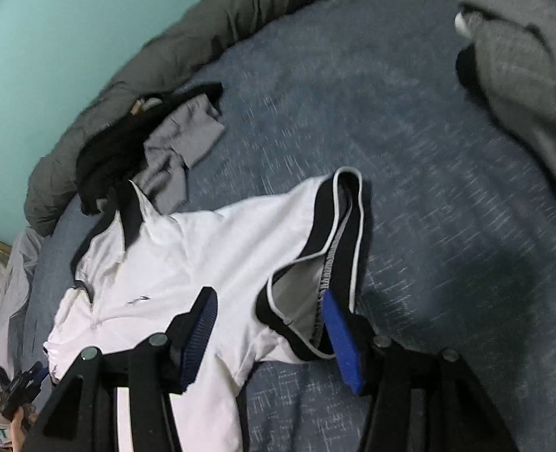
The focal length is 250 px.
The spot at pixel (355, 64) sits 25.6cm from the camera.
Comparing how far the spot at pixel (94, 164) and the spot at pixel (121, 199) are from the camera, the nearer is the spot at pixel (121, 199).
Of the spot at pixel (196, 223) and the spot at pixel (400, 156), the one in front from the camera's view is the spot at pixel (400, 156).
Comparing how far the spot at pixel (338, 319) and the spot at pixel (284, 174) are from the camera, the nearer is the spot at pixel (338, 319).
